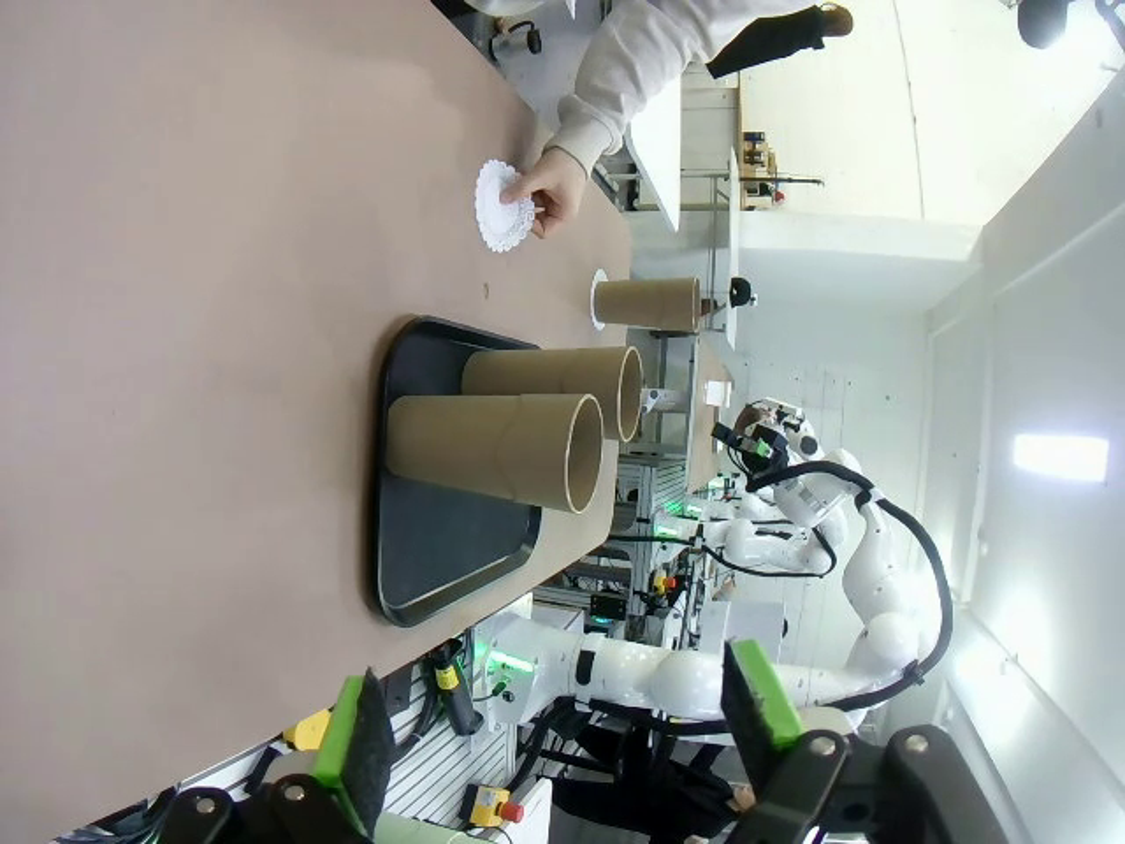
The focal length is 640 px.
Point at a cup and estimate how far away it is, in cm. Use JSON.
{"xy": [529, 449], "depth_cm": 42.7}
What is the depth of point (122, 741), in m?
0.260
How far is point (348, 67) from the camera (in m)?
0.390
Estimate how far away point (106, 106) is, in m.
0.224
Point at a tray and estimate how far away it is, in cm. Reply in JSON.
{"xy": [440, 540], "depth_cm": 58.7}
